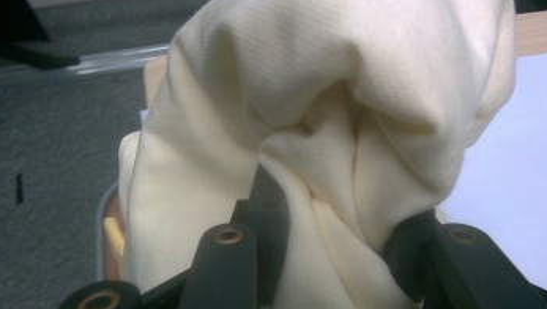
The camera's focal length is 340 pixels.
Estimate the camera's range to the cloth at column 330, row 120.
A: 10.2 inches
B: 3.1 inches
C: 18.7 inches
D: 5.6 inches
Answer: B
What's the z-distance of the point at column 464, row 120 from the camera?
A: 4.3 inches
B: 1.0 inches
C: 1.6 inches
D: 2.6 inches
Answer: D
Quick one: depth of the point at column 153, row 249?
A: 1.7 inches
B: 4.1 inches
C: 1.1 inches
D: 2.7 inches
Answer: B
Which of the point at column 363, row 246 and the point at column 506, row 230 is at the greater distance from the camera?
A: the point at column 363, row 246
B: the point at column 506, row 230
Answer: B
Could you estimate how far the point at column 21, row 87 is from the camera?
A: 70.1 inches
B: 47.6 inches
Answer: B
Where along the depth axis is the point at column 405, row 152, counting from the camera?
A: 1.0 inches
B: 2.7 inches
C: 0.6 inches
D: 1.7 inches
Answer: B
